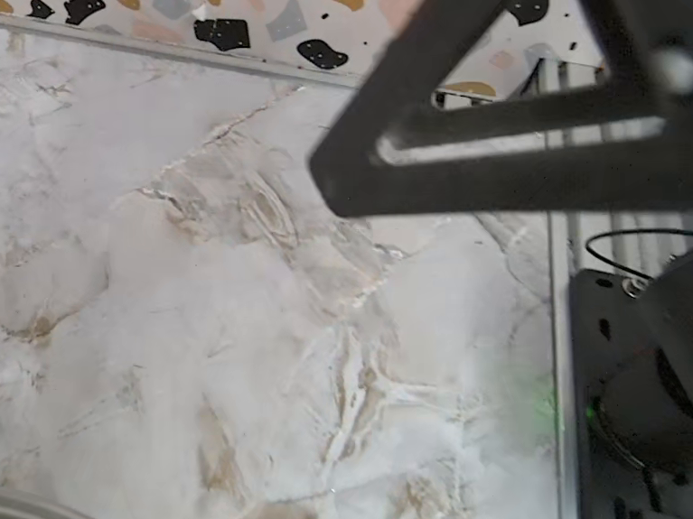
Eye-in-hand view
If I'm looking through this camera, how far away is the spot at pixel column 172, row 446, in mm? 352 mm, roughly.
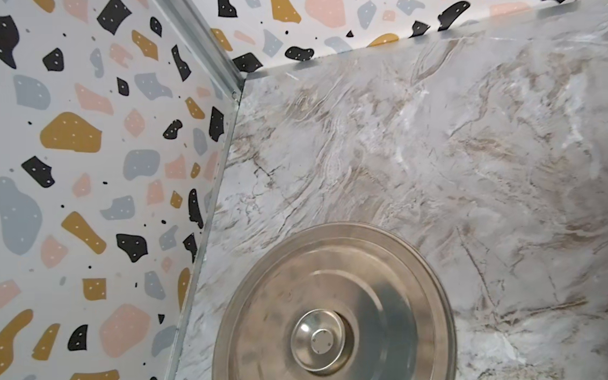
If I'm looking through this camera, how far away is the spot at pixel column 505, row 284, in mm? 322 mm, roughly.
